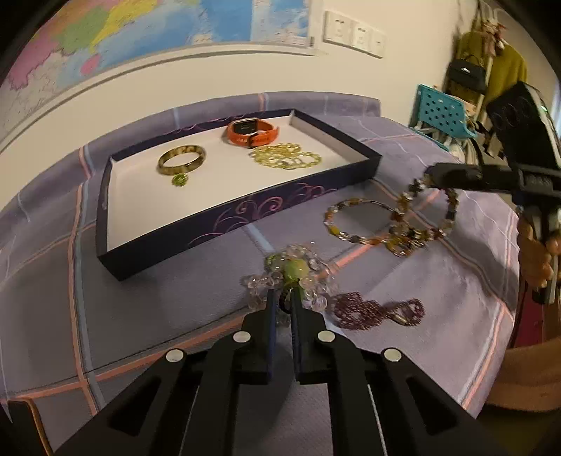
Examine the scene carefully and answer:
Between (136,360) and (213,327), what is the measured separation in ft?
0.191

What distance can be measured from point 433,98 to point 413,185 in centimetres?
86.5

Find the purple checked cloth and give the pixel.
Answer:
(140, 315)

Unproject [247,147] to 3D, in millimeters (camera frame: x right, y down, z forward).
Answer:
(-45, -125, 262)

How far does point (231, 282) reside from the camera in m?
0.142

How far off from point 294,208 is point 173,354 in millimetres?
158

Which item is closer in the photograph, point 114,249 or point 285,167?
point 114,249

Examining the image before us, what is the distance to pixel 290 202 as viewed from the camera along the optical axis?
188mm

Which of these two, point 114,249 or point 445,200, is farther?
point 445,200

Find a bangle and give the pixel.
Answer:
(181, 163)

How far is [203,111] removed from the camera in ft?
0.990

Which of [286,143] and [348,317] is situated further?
[286,143]

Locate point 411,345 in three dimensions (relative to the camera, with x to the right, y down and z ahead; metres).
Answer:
(0.090, 0.071, 0.116)

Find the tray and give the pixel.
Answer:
[245,214]

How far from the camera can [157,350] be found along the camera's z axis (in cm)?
10.4

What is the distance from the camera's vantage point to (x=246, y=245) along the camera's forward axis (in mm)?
164

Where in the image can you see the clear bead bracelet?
[292,276]

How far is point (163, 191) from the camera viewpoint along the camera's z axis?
0.197m

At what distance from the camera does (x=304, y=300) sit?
13.6 cm

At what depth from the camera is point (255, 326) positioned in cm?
9.0

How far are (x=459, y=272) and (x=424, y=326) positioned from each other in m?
0.085
